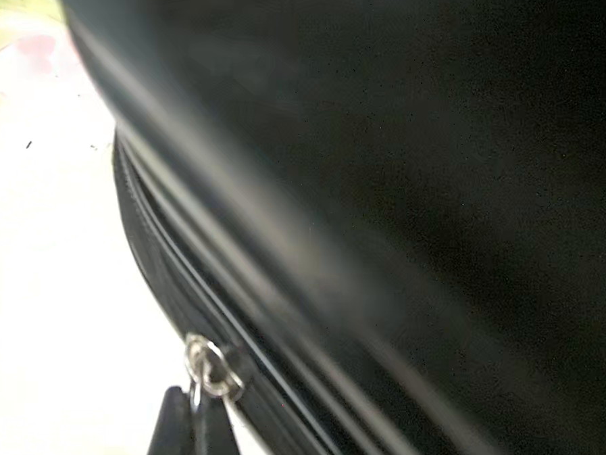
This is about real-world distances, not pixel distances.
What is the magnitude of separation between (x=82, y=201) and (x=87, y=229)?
0.02 metres

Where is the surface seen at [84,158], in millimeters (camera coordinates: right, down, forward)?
(-123, -35, 235)

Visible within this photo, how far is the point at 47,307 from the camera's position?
210 millimetres

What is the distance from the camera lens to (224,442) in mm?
81

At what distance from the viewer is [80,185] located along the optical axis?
230mm

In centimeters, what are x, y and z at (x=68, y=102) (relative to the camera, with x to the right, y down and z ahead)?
(-14.0, -6.9, 24.5)

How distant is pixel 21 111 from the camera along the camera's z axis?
0.789 ft

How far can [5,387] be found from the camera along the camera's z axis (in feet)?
0.65

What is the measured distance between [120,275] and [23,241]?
0.192ft

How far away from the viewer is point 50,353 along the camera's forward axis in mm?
205

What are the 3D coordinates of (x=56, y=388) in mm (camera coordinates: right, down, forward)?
(-113, 70, 201)

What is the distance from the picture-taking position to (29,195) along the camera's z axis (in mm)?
226

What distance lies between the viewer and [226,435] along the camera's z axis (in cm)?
8.2

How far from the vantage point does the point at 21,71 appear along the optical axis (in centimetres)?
24.9
